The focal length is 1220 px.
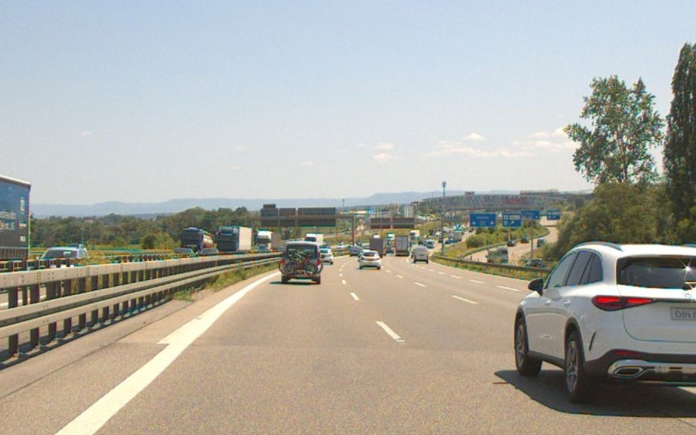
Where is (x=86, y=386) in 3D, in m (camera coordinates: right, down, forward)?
(-2.88, 1.77, 13.36)

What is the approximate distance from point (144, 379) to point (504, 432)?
511cm

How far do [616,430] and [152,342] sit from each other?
9965 millimetres

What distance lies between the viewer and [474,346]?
19.8 m

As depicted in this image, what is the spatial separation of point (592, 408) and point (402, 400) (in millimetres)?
1925

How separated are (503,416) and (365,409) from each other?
52.7 inches

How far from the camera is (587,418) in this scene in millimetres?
11451

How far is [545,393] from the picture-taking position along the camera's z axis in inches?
531

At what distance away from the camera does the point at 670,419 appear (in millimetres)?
11478

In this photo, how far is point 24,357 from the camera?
16479 millimetres

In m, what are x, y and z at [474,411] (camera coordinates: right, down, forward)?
(1.22, 1.78, 11.77)

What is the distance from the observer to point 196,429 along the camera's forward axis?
10216 mm

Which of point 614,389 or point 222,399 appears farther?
point 222,399

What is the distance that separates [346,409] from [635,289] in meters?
2.91

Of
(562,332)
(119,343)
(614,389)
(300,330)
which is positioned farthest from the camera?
(300,330)

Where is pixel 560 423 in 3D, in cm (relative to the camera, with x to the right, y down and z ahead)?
(194, 179, 1116)

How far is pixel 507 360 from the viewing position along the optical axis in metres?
17.5

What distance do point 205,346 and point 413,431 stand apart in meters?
8.79

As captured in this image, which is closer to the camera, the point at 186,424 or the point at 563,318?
the point at 186,424

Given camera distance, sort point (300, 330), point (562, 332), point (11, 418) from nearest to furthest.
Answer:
point (11, 418) < point (562, 332) < point (300, 330)

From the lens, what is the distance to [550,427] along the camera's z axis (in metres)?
10.8

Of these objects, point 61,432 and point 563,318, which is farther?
point 563,318

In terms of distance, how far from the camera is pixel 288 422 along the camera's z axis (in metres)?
10.7
